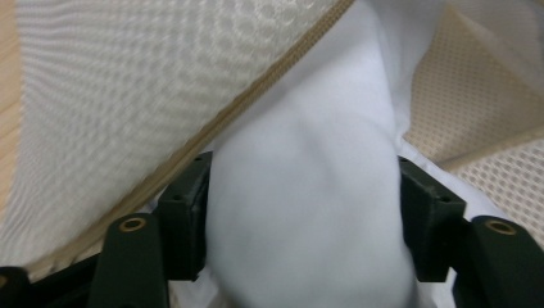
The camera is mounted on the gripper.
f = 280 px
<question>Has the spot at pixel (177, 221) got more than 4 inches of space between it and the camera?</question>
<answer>No.</answer>
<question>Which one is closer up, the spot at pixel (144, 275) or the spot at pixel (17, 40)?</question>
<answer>The spot at pixel (144, 275).</answer>
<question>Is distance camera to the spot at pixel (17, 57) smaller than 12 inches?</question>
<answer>Yes.</answer>
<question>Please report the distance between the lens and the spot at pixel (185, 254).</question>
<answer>2.6 inches.</answer>
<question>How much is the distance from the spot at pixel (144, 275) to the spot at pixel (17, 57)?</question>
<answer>8.4 inches.</answer>
